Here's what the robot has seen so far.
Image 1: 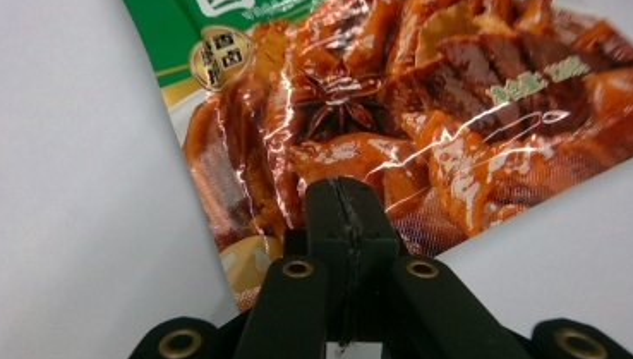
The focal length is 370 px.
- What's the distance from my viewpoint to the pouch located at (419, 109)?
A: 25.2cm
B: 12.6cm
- B: 12.6cm
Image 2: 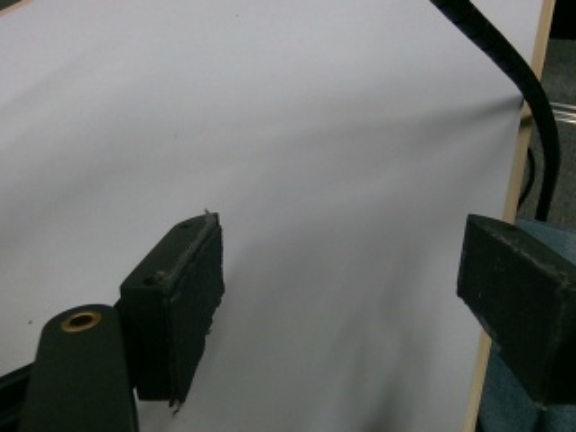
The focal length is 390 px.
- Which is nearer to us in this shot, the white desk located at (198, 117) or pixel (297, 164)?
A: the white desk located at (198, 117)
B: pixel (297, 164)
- B: pixel (297, 164)
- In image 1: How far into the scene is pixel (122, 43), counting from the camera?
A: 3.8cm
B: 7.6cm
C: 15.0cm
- C: 15.0cm
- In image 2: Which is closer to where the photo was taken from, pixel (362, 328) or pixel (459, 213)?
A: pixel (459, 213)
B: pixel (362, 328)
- B: pixel (362, 328)
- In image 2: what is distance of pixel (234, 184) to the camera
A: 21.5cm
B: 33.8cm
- A: 21.5cm
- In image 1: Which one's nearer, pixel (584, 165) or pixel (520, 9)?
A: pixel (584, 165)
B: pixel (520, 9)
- A: pixel (584, 165)
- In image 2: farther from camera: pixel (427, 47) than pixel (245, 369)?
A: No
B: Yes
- B: Yes
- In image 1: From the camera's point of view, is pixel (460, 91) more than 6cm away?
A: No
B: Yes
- B: Yes
